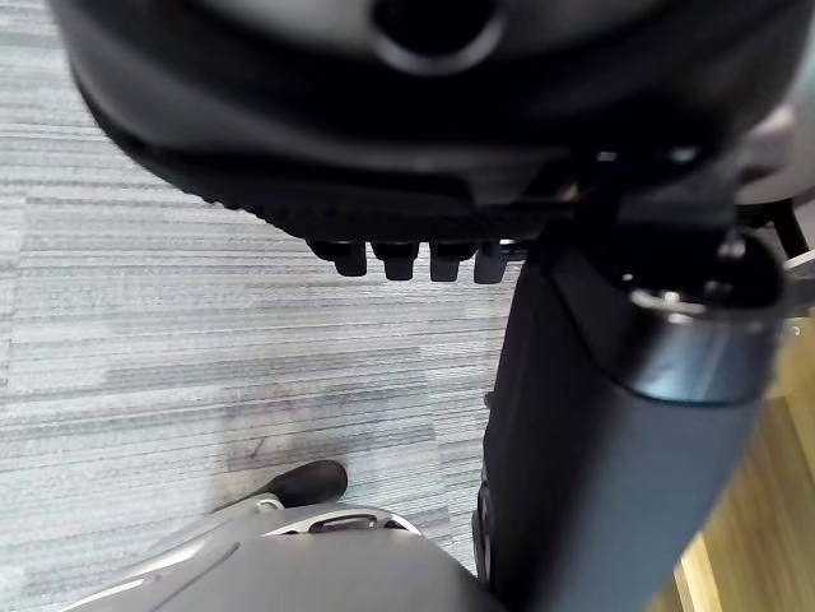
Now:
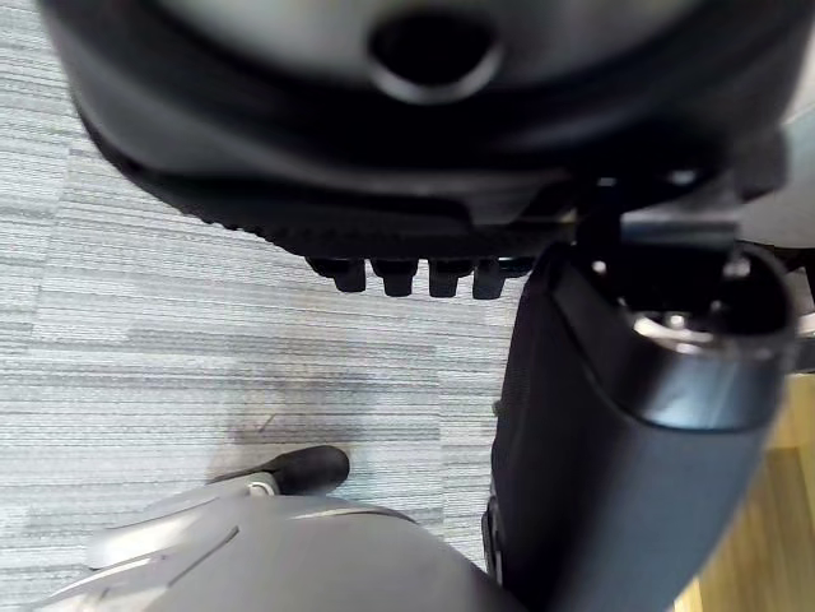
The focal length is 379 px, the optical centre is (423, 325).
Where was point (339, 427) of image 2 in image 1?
[332, 441]
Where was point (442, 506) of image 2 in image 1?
[446, 505]
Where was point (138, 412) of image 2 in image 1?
[124, 454]
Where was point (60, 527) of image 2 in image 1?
[60, 582]
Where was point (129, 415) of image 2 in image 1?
[115, 457]
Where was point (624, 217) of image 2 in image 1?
moved
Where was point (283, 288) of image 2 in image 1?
[257, 309]
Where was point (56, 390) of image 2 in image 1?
[39, 443]
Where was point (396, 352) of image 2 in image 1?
[381, 358]
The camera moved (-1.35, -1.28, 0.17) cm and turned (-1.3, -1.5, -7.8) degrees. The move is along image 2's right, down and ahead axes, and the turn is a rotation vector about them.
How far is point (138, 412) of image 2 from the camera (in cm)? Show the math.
Match in image 1: (124, 454)
Lens distortion: small
Corrected for the turn = (124, 454) rotated by (1.3, 1.5, 7.8) degrees = (128, 402)
Shift in x = 128 - 138 = -10 px
Pixels from centre = 128 - 423 = -295 px
Depth = (focal length * move right - pixels from centre * move ahead) / shift = (379 * (-1.35) - (-295) * 0.17) / (-10) = (-511.65 - (-50.15)) / (-10) = -461.5 / (-10) = 46.1 cm
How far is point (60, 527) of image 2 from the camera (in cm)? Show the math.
Match in image 1: (60, 582)
Lens distortion: too large to triangulate
Estimated depth ~ 42.6 cm
